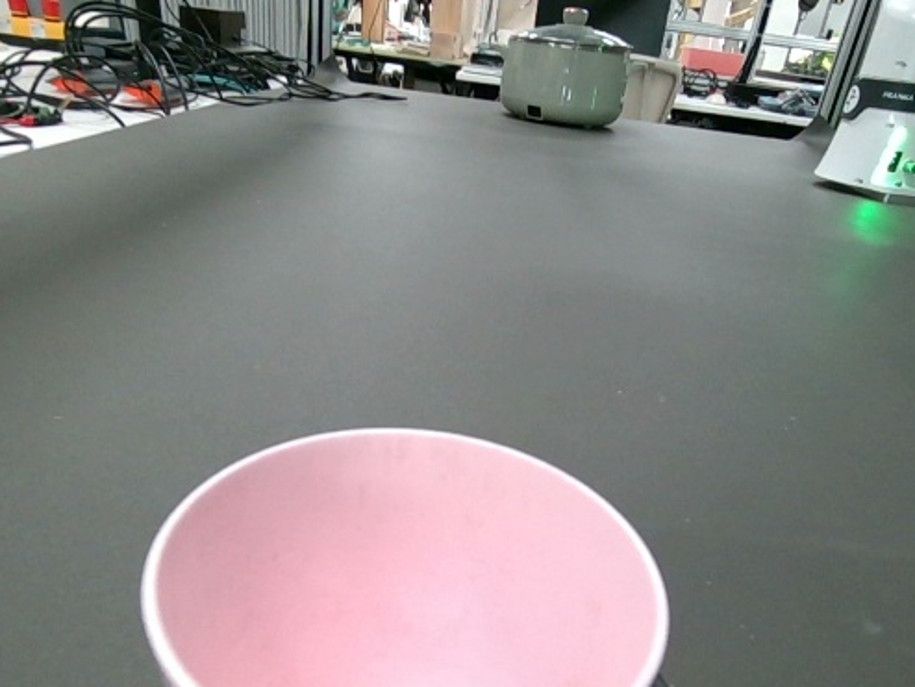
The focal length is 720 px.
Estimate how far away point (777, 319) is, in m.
0.49
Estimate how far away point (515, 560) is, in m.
0.14
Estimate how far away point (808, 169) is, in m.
1.19
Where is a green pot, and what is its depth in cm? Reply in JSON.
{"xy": [569, 69], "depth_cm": 132.1}
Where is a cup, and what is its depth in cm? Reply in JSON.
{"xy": [406, 645], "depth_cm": 15.6}
